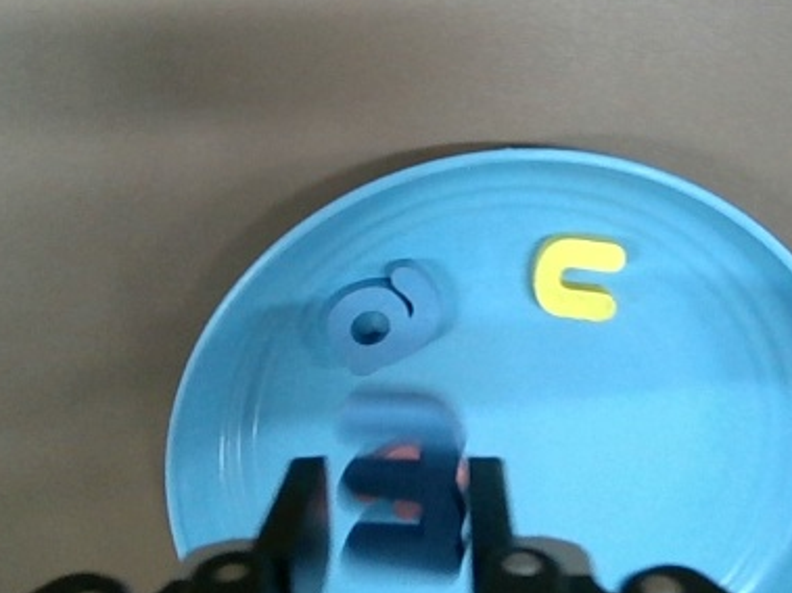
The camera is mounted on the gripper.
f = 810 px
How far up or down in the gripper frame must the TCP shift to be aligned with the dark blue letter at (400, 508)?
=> 3.6 cm down.
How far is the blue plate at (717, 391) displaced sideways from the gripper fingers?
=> 9.0 cm right.
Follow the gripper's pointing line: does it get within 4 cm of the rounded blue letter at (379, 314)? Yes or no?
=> yes
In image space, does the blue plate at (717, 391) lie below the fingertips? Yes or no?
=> No.
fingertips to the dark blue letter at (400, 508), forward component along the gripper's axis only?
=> 6.6 cm from the fingertips.
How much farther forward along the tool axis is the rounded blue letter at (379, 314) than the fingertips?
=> 6.6 cm forward.
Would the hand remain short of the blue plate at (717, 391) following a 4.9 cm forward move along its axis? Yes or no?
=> yes
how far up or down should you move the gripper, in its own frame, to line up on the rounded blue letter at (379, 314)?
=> It's 2.1 cm up.
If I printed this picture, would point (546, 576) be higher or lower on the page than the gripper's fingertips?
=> Point (546, 576) is lower in the picture.
